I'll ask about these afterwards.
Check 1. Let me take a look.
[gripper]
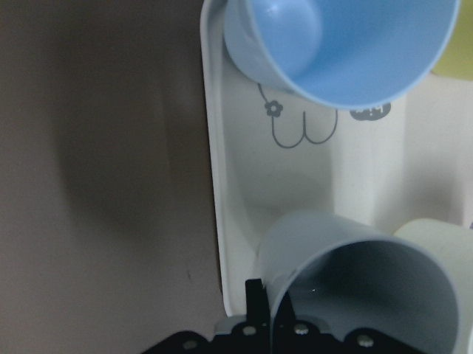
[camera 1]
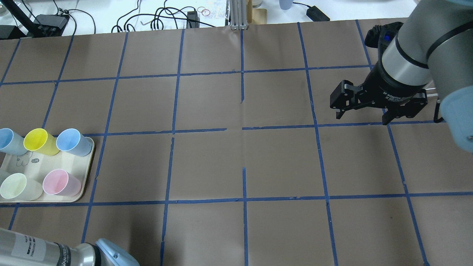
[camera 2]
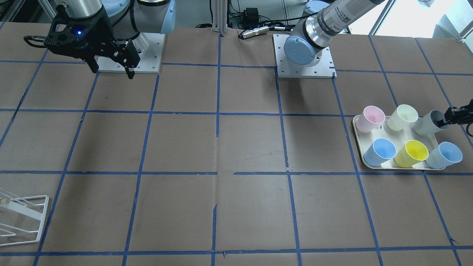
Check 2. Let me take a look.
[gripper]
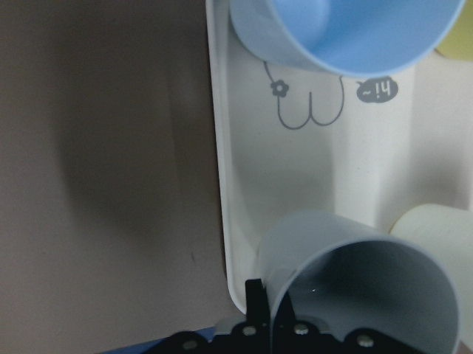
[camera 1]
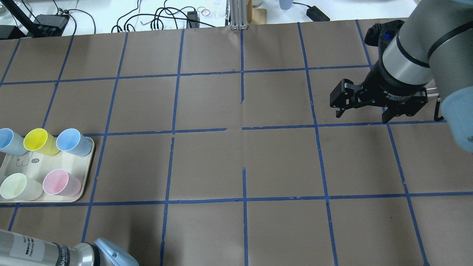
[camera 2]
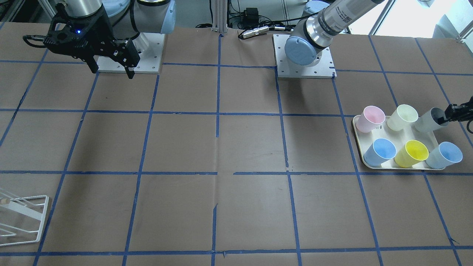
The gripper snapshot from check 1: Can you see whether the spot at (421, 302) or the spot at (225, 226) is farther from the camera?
When the spot at (421, 302) and the spot at (225, 226) are compared by camera distance, the farther is the spot at (225, 226).
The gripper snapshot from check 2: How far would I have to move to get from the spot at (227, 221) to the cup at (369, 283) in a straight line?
The real-world distance between the spot at (227, 221) and the cup at (369, 283) is approximately 3.6 inches.
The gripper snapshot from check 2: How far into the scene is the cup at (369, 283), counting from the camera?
From the lens, the cup at (369, 283) is about 7.9 inches away.
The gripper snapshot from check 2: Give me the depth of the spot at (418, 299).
The scene depth at the spot at (418, 299) is 6.8 inches.
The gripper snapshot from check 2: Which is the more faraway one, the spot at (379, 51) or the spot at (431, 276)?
Ranking the spot at (379, 51) and the spot at (431, 276) by depth, the farther comes out as the spot at (431, 276).
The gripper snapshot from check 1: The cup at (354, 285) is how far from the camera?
The cup at (354, 285) is at a depth of 8.1 inches.
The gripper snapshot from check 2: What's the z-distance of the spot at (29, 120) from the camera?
The z-distance from the camera to the spot at (29, 120) is 6.7 inches.
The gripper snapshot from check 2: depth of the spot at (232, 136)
The distance between the camera and the spot at (232, 136) comes out to 7.7 inches.
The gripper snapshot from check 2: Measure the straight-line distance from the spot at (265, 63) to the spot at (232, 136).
The 3D distance between the spot at (265, 63) and the spot at (232, 136) comes to 1.8 inches.
